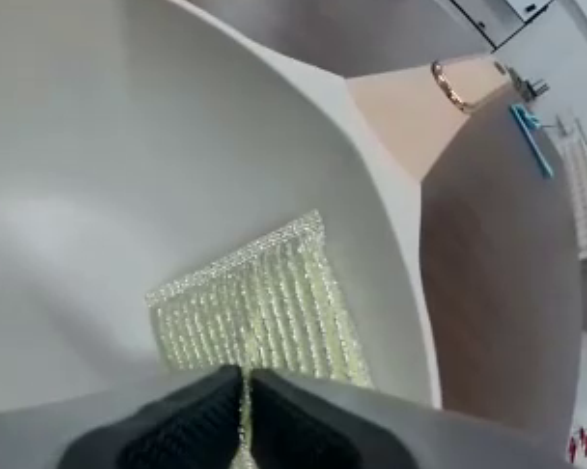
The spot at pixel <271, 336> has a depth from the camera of 120 millimeters.
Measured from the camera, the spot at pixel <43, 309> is 109 millimeters away.
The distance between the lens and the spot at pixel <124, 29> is 92 millimeters.
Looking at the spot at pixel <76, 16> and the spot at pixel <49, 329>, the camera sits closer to the spot at pixel <76, 16>.
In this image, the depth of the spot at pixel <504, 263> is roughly 333 millimeters.
